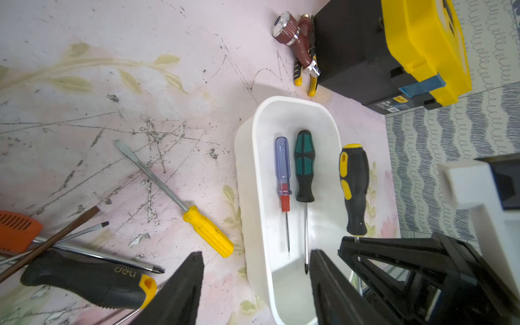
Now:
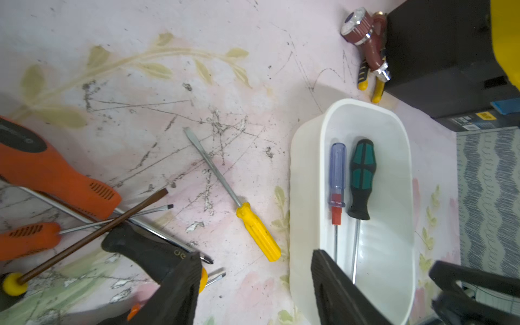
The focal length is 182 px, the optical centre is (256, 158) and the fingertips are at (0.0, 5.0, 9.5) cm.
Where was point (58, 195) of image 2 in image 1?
out of view
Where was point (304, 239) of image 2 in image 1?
[252, 230]
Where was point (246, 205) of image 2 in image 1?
[192, 208]
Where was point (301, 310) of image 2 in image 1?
[261, 297]
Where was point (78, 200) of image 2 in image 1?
out of view
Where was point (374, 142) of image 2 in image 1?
[311, 132]
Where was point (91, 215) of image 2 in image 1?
[4, 250]
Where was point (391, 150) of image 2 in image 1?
[326, 137]
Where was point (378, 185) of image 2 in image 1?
[319, 170]
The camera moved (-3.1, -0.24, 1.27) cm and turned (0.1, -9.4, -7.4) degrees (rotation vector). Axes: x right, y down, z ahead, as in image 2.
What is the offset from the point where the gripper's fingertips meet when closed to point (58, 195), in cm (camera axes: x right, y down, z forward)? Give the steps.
Same point in image 1: out of view, so can't triangulate
Estimated depth ~ 12.5 cm
Right of the camera = (x - centre x) * depth / focal length = (58 - 256) * 12.5 / 182 = -13.6 cm
Down from the camera = (y - centre y) * depth / focal length = (195 - 158) * 12.5 / 182 = 2.5 cm
From the fingertips = (right, down, depth) - fingertips = (-13.6, 2.5, 12.5) - (0.0, 5.0, 9.5) = (-13.6, -2.5, 3.0) cm
Between the fingers? no
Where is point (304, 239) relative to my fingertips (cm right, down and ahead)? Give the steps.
Same point in image 1: (252, 230)
Lens distortion: small
Corrected for the turn = (252, 230) rotated by (-0.1, 9.4, 7.4) degrees = (273, 232)
Shift in x = 273 - 304 = -31 px
Pixels from centre = 273 - 256 = 17 px
Depth = (focal length * move right - pixels from centre * move ahead) / shift = (182 * (-3.1) - 17 * 1.27) / (-31) = (-564.2 - 21.59) / (-31) = -585.79 / (-31) = 18.9 cm
Right of the camera ~ 5.0 cm
Down from the camera ~ 7.9 cm
From the fingertips = (right, down, depth) - fingertips = (5.0, 7.9, 18.9) - (0.0, 5.0, 9.5) = (5.0, 2.9, 9.4) cm
Between the fingers? no
